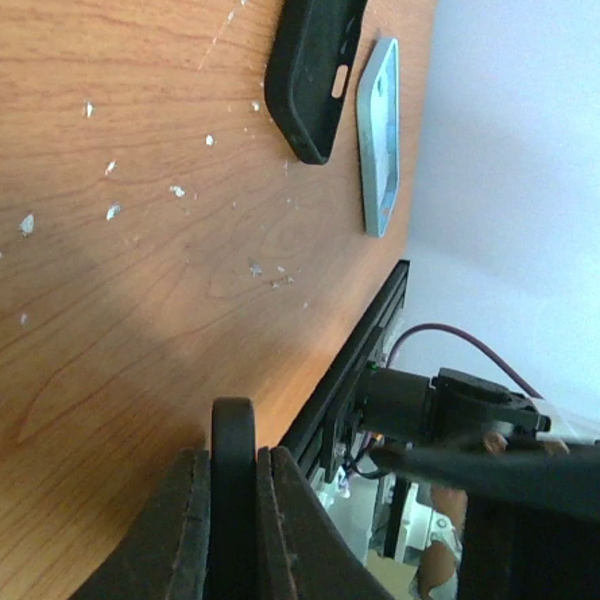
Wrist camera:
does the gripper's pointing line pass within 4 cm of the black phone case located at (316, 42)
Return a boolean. false
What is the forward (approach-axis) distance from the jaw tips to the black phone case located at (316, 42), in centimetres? The approach depth from the fingertips to the black phone case located at (316, 42) is about 20.6 cm.
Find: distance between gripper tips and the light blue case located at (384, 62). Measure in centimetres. Measured from the fingertips, the light blue case located at (384, 62) is 35.6 cm away.
